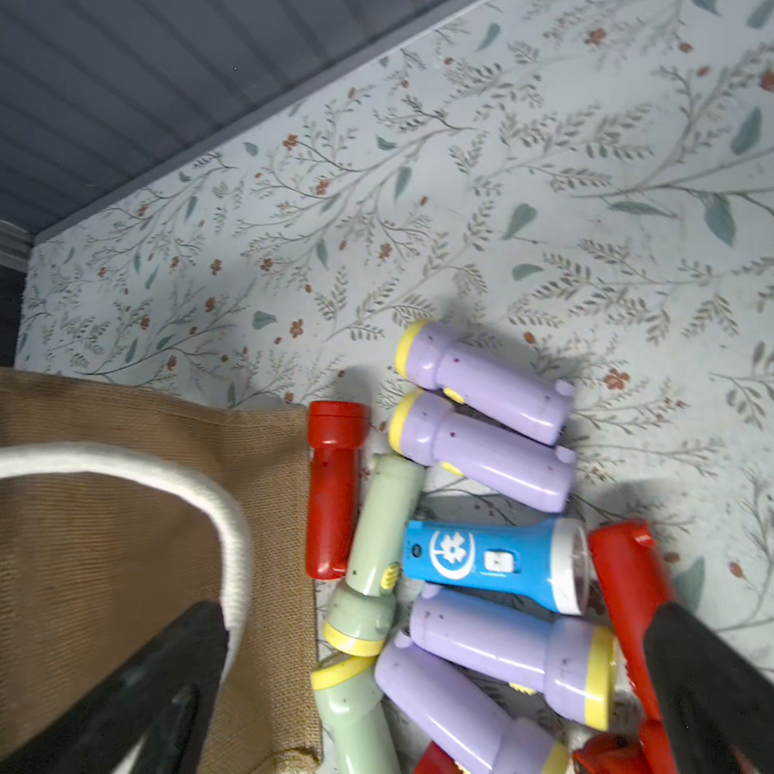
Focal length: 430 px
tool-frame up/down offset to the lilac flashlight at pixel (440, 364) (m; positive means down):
0.035
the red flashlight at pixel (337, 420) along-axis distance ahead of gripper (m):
0.212
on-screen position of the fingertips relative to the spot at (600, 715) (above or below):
above
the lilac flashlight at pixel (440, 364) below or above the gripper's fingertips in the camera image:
above
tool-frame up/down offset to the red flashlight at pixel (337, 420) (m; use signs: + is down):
0.081
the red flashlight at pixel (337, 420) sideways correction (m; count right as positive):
-0.079
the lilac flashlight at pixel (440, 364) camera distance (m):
0.295
